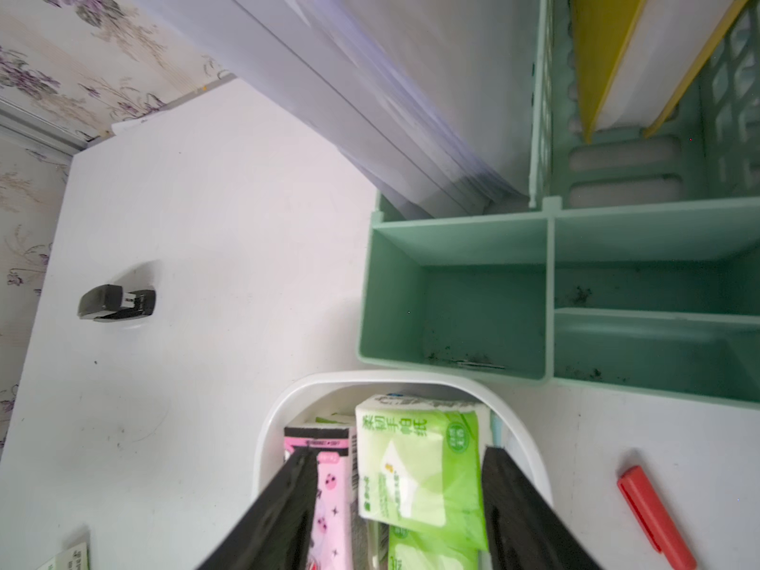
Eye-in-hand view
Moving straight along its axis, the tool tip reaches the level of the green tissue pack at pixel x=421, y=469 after four centimetres.
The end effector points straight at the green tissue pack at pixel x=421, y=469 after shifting one centimetre right and five centimetres down.
